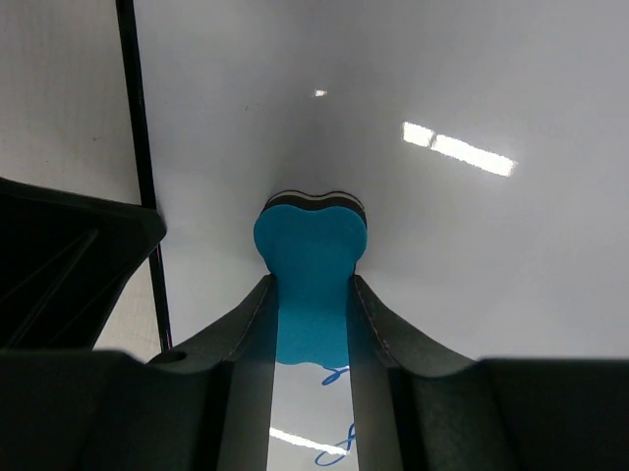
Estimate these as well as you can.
Prompt: Find the depth of the blue eraser located at (310, 257). [cm]
Response: 14.0 cm

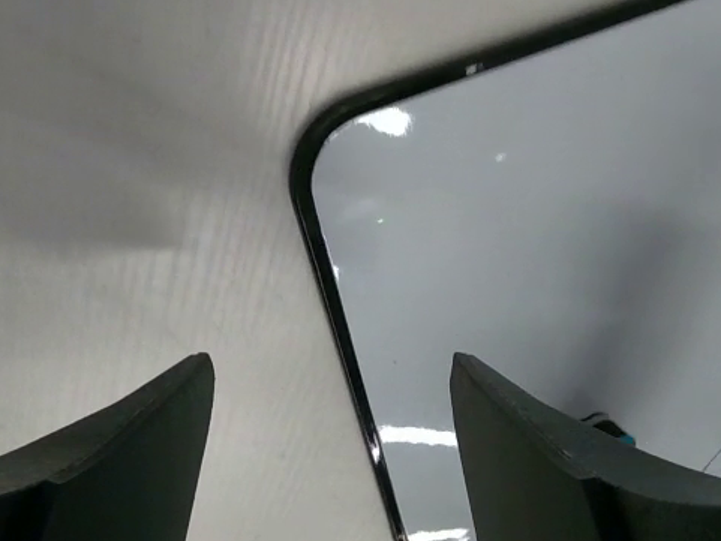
Prompt: Find the depth of the whiteboard located at (573, 227). [cm]
Response: 22.8 cm

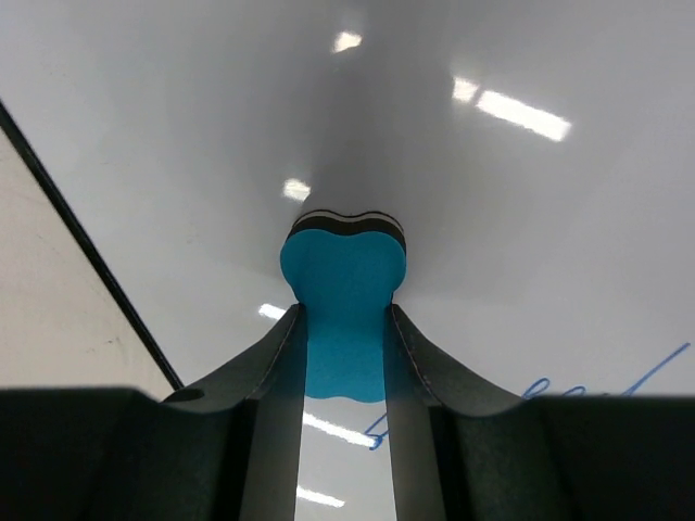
Prompt: Find the depth of the surface at (578, 499). [cm]
Response: 3.0 cm

